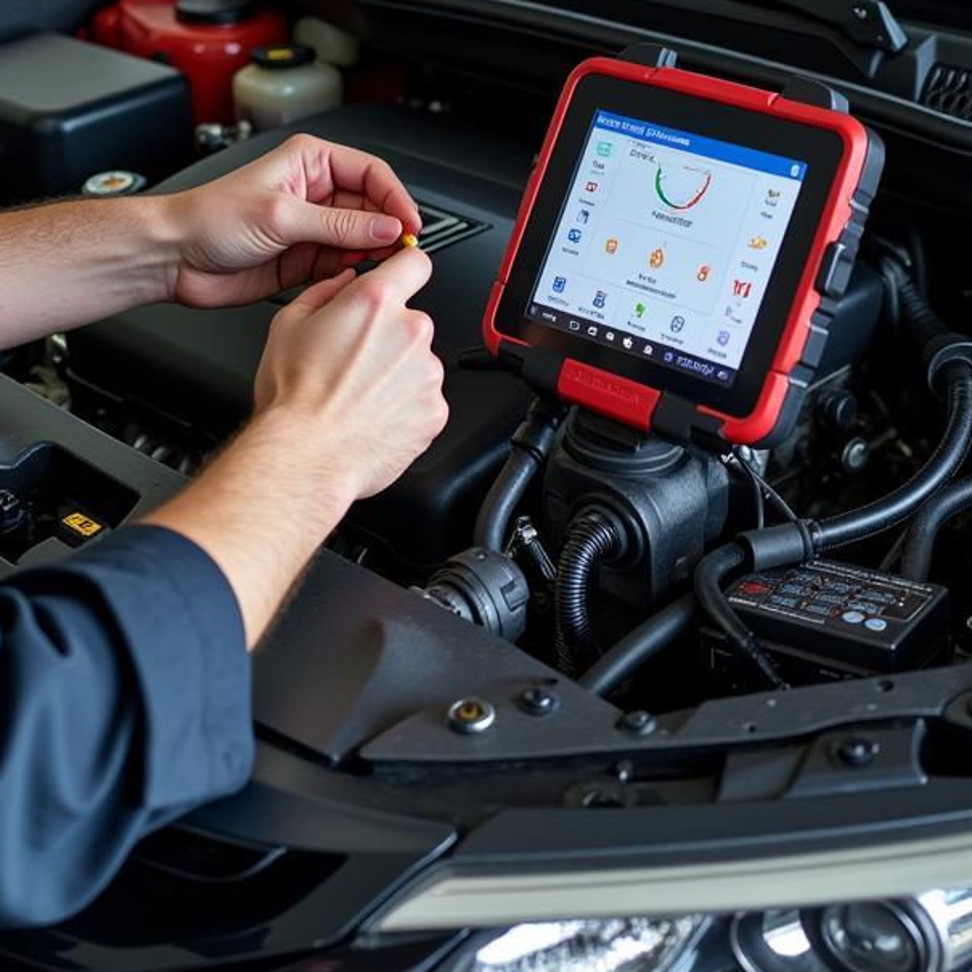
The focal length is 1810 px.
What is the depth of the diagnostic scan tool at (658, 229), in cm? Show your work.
Opposite edges: (743, 84), (628, 427)
Actual size across the line of sight ~ 24.2 cm
Size in pixels = sqrt((743 - 628)**2 + (427 - 84)**2) = 362 px
Depth = focal length * actual size / size in pixels = 1810 * 24.2 / 362 = 121.0 cm
